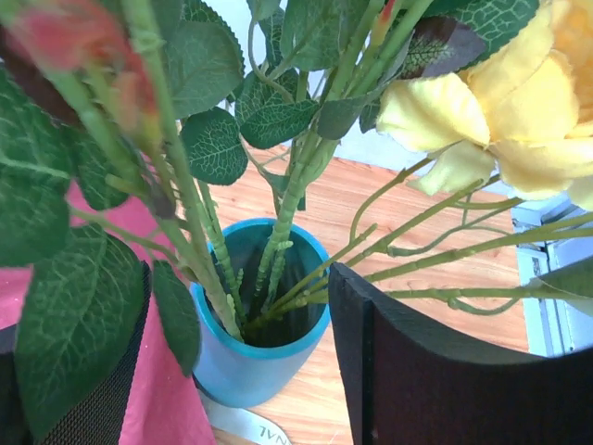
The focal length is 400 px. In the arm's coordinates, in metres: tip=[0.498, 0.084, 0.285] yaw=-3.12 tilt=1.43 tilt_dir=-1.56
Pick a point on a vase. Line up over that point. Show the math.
Vase: at (249, 373)
Going straight down, the gripper lands at: (233, 309)
Error right in the image: about 0.012 m
Error up in the image: about -0.020 m
Image right, in the arm's axes = (cos(yaw), sin(yaw)) = (cos(-3.12), sin(-3.12)) = (-1.000, -0.022)
Image up, in the arm's axes = (-sin(yaw), cos(yaw)) = (0.022, -1.000)
Move = error right * image right + error up * image up = 0.012 * (-1.000, -0.022) + (-0.020) * (0.022, -1.000) = (-0.012, 0.020) m
Target = tip + move = (0.498, 0.084) + (-0.012, 0.020) = (0.486, 0.104) m
Distance to move = sqrt((-0.012)^2 + 0.020^2) = 0.023 m
Lined up already (within 0.02 m)? 0.023 >= 0.02, so no
